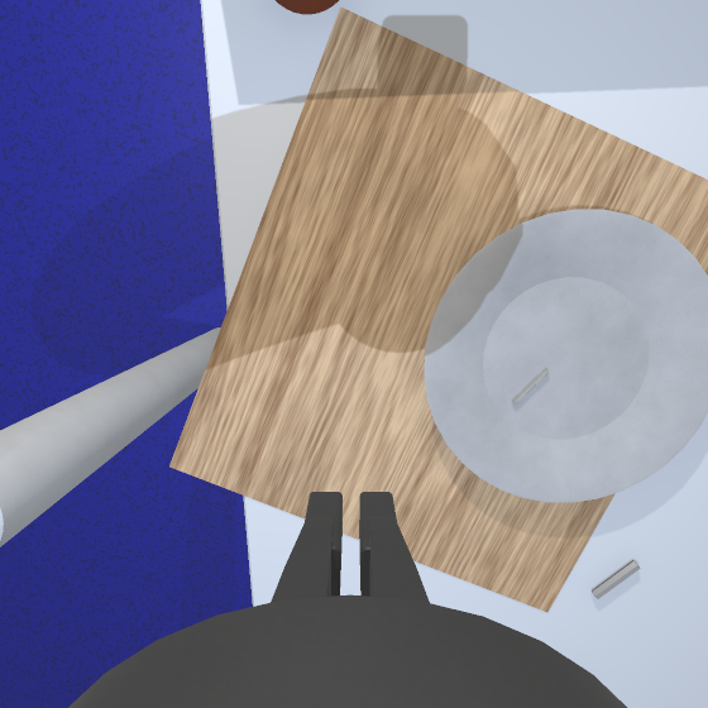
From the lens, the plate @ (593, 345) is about 37.3 centimeters away.
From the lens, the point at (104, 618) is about 134.1 centimeters away.
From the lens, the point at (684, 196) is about 35.6 centimeters away.
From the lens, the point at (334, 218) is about 35.9 centimeters away.
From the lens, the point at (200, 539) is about 129.4 centimeters away.
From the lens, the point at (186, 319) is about 118.1 centimeters away.
